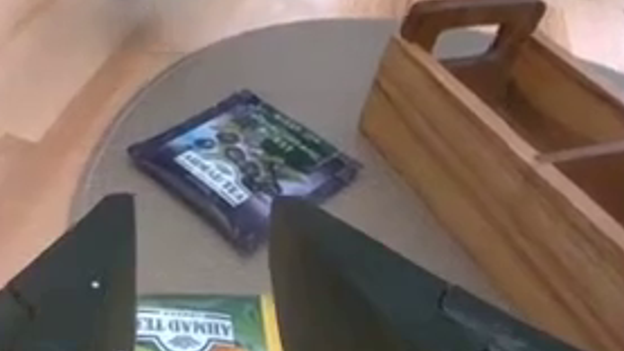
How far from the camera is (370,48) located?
40.3 cm

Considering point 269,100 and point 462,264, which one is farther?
point 269,100

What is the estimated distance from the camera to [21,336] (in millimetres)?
61

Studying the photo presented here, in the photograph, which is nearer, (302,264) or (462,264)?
(302,264)

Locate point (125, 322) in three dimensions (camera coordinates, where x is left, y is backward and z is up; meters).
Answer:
(0.021, -0.083, -0.017)

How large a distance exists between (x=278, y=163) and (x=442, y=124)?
0.214 ft

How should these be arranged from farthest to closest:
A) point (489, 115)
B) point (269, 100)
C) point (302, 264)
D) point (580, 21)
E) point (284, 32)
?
1. point (580, 21)
2. point (284, 32)
3. point (269, 100)
4. point (489, 115)
5. point (302, 264)

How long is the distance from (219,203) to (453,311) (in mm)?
204

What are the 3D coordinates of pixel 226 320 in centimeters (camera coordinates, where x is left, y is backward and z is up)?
(2.8, -23.6, -4.6)

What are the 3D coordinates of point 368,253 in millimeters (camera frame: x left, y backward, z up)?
(-6, -89, -9)

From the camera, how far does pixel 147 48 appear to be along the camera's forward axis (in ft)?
1.161

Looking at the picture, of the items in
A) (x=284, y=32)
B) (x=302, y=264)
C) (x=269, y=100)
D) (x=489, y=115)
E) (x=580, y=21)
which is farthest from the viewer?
(x=580, y=21)

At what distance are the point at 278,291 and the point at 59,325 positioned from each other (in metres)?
0.045

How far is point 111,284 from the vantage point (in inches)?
2.92

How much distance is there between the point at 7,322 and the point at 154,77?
0.283 meters

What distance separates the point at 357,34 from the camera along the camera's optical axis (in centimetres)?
41.1

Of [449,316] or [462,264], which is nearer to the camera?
[449,316]

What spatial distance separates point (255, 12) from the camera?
409 millimetres

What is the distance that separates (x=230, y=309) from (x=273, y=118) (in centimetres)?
11.0

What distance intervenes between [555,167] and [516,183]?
1.4 centimetres

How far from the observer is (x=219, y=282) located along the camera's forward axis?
0.254 metres

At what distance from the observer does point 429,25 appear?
1.035 feet

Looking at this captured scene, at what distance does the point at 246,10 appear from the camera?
40.9cm
